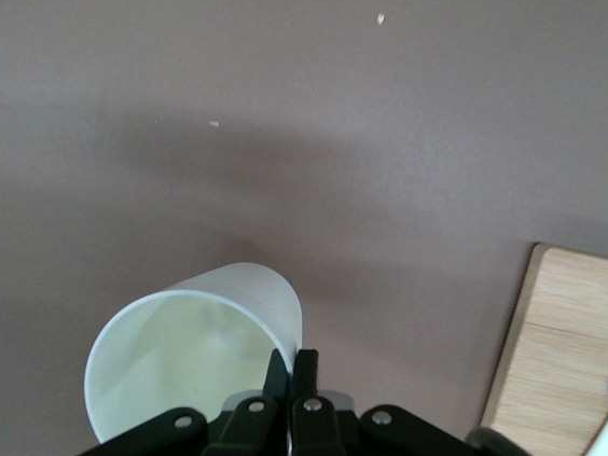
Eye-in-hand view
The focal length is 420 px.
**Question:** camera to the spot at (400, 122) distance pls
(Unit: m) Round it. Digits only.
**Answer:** 0.27

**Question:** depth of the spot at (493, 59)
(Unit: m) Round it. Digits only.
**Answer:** 0.26

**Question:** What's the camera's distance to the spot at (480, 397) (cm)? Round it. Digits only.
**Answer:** 29

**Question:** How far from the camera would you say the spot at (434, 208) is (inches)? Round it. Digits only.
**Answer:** 11

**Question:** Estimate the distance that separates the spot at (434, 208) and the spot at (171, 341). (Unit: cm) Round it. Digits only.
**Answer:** 18

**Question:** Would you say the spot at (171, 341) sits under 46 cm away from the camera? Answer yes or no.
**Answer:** yes

